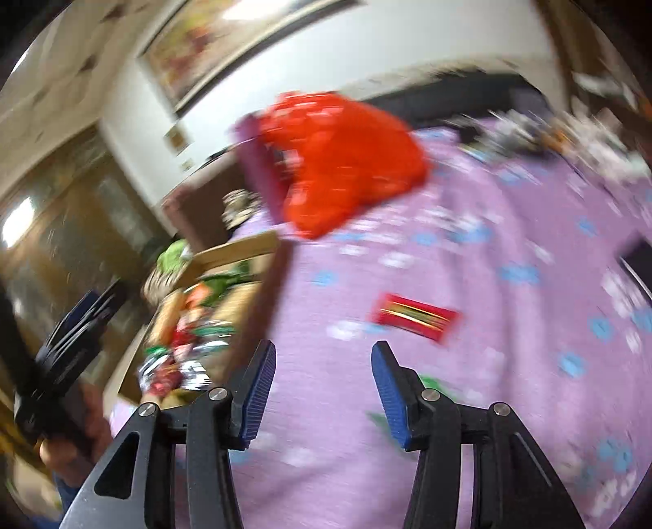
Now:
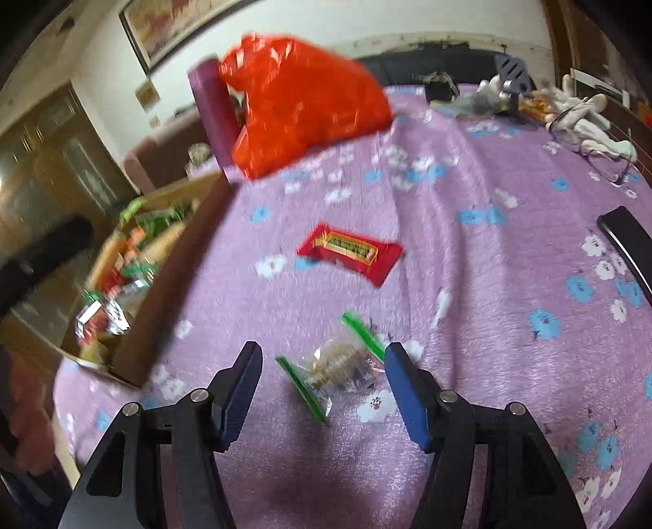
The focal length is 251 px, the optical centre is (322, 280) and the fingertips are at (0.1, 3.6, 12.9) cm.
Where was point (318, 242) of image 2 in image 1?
[386, 308]
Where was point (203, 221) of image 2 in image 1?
[271, 283]
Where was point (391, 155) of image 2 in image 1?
[438, 216]
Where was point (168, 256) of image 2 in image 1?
[242, 318]
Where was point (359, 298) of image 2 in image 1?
[427, 358]
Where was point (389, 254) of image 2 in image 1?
[449, 319]
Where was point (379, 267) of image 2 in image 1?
[441, 331]
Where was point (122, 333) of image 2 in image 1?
[199, 389]
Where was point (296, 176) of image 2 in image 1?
[353, 238]
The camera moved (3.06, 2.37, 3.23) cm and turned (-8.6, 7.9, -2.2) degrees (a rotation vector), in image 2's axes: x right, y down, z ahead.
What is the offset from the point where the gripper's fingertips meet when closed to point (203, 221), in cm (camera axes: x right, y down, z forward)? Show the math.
In image 1: (271, 283)
Lens distortion: too large to triangulate
Depth ≈ 26.9 cm
Right of the camera ≈ -14.1 cm
Down from the camera ≈ -7.1 cm
From the fingertips = (right, down, depth) - fingertips = (-14.1, -7.1, 26.9) - (0.1, 3.6, 12.9) = (-14.2, -10.7, 14.0) cm
Between the fingers? no
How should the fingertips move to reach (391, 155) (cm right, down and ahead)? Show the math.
In image 1: (438, 216)
Lens distortion: too large to triangulate
Depth ≈ 24.0 cm
Right of the camera ≈ 7.5 cm
Down from the camera ≈ -13.6 cm
From the fingertips = (right, down, depth) - fingertips = (7.5, -13.6, 24.0) - (0.1, 3.6, 12.9) = (7.4, -17.2, 11.1) cm
Between the fingers? no
